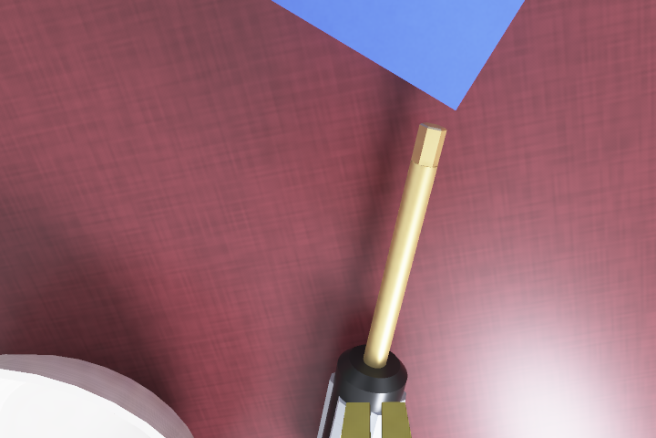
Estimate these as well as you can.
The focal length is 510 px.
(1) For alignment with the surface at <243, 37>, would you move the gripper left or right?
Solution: Left, no doubt.
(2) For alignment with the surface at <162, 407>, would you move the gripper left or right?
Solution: Left, no doubt.
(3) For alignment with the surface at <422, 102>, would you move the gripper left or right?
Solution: Right, no doubt.
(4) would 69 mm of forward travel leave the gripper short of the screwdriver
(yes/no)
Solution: No.
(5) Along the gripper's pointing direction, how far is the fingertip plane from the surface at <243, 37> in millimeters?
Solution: Approximately 54 mm.
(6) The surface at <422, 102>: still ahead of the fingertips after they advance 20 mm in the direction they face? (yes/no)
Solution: Yes.
